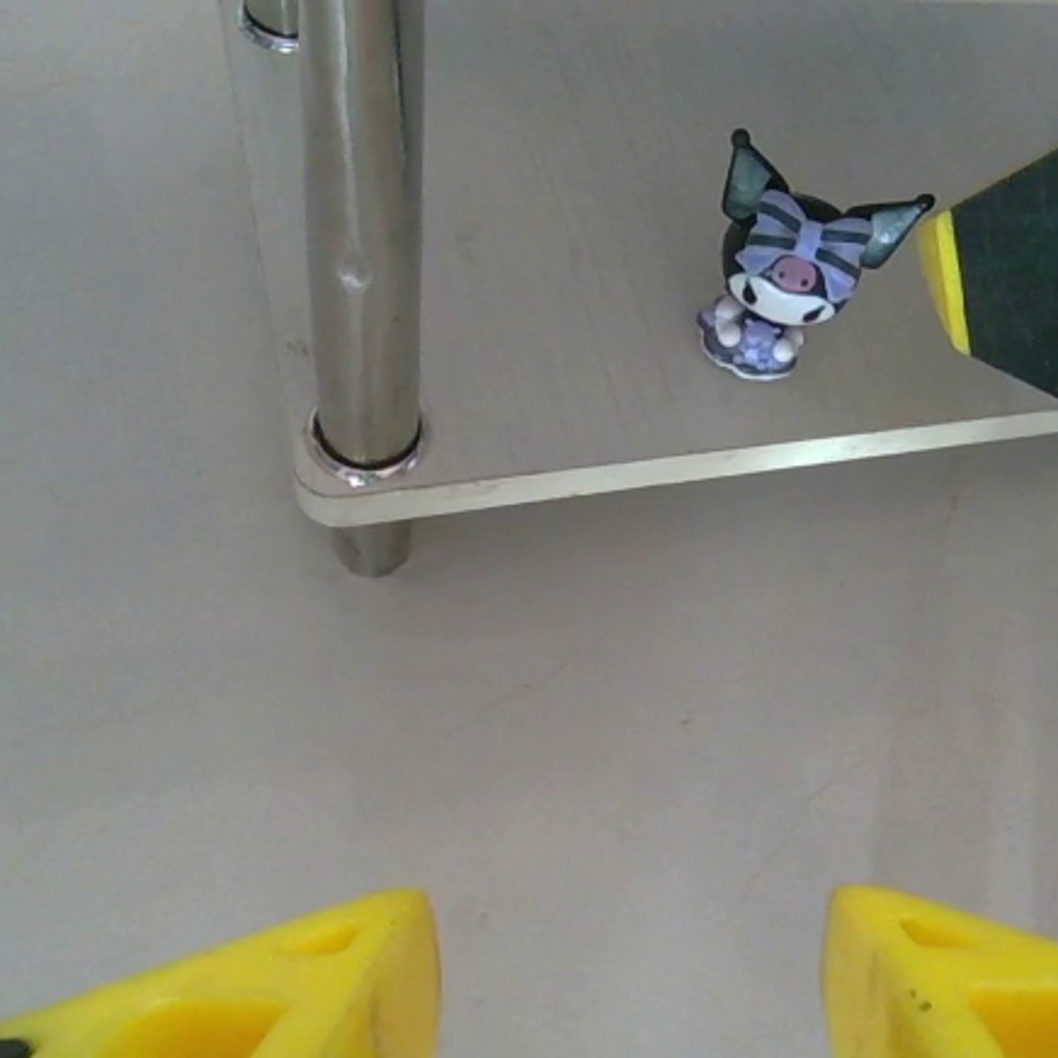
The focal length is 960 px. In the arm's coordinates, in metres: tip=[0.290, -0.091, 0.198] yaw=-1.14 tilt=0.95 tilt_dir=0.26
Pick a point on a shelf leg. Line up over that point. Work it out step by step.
Shelf leg: pixel (360, 268)
Going straight down, the gripper lands at: (474, 1029)
Error right in the picture ≈ -0.042 m
Error up in the picture ≈ 0.123 m
Picture right, in the arm's axes = (cos(yaw), sin(yaw)) = (cos(-1.14), sin(-1.14)) = (0.418, -0.909)
Picture up, in the arm's axes = (-sin(yaw), cos(yaw)) = (0.909, 0.418)
Move = error right · picture right + error up · picture up = -0.042 · (0.418, -0.909) + 0.123 · (0.909, 0.418) = (0.094, 0.090) m
New position = tip + move = (0.290, -0.091) + (0.094, 0.090) = (0.384, -0.001) m
Length of the move = √(0.094² + 0.090²) = 0.130 m
Already lined up (within 0.02 m)? 0.130 ≥ 0.02, so no
